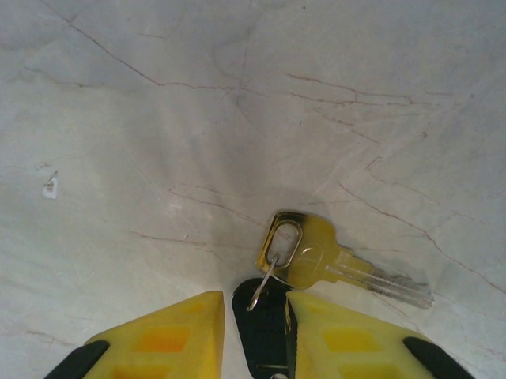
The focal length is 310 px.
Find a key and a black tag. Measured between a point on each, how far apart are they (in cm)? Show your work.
Key: at (315, 258), depth ≈ 9.4 cm
Black tag: at (261, 327), depth ≈ 10.4 cm
Difference in the image plane ≈ 3.0 cm
Depth difference = 10.4 - 9.4 = 1.0 cm
Total distance = √(difference in the image plane² + depth difference²) = √(3.0² + 1.0²) = 3.2 cm
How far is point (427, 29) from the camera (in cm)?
7.0
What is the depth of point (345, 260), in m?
0.09
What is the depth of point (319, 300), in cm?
8.2
